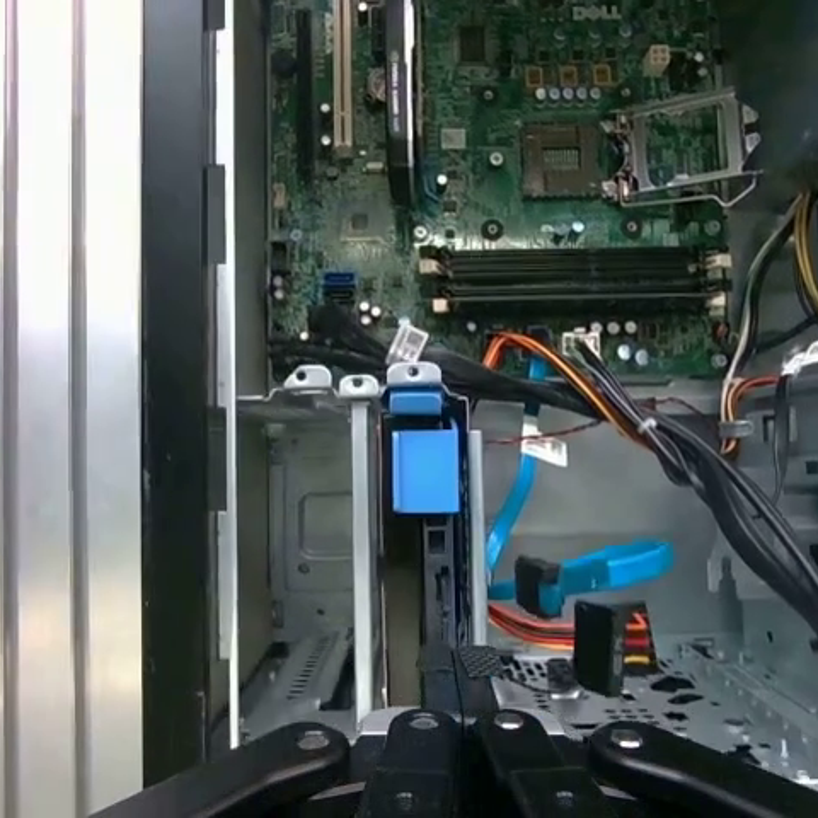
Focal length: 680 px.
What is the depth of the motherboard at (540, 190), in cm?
35.8
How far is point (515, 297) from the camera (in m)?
0.331
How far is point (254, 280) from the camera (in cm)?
33.1
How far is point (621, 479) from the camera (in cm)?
37.3
